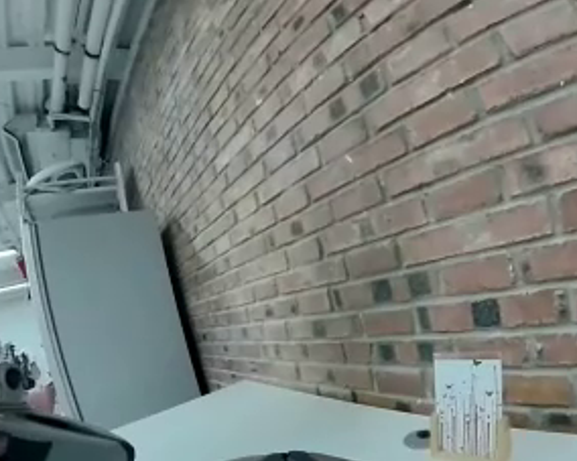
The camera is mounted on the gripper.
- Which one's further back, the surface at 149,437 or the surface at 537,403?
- The surface at 149,437.
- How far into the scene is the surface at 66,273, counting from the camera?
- 104.0 cm.
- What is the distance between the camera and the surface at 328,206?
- 63.4 cm.
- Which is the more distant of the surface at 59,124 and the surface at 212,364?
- The surface at 59,124.
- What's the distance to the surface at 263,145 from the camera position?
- 79.2 cm.
